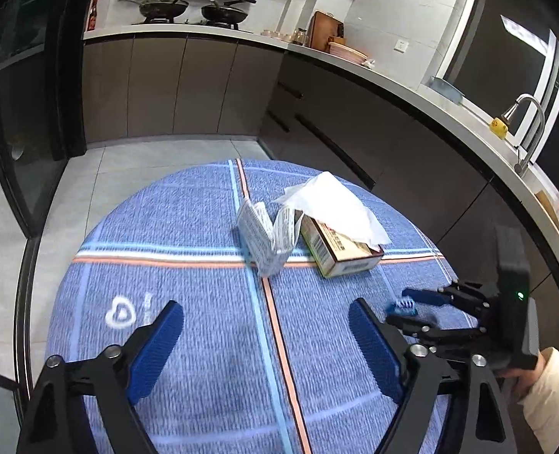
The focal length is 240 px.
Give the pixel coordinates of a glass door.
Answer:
[25, 119]

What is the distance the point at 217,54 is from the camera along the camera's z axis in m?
1.09

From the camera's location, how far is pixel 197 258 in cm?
21.0

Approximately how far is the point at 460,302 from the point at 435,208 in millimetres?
578

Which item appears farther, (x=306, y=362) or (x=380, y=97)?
(x=380, y=97)

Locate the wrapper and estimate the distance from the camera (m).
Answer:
(401,307), 0.231 m

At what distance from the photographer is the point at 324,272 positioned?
0.24 m

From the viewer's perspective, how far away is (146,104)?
1125 millimetres

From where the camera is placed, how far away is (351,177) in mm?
982

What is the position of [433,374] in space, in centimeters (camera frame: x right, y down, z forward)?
(5.2, 4.7, 5.3)

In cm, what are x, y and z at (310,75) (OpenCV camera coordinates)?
(17.8, -83.0, 108.9)

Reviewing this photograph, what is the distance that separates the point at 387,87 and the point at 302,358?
933mm

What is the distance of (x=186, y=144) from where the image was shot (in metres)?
1.41

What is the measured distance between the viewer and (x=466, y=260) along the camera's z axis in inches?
22.24

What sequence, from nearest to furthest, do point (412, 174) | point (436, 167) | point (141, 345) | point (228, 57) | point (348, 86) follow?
point (141, 345) < point (436, 167) < point (412, 174) < point (348, 86) < point (228, 57)

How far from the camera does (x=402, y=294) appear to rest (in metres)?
0.25

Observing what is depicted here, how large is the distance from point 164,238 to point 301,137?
1179 millimetres

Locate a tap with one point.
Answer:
(541, 126)

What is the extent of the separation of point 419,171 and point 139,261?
0.83m

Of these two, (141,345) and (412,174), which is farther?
(412,174)
